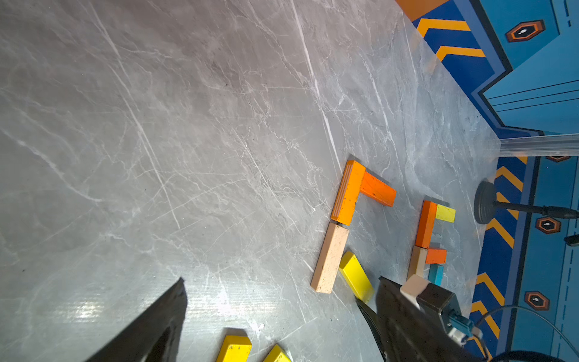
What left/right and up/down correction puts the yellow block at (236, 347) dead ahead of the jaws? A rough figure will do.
Left 51 mm, down 166 mm.
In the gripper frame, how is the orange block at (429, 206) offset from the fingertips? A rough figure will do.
Right 299 mm, down 147 mm, forward 281 mm.
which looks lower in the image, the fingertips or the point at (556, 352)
The point at (556, 352).
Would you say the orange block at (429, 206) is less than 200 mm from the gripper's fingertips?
No.
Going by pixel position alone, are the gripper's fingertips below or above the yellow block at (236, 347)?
Above.
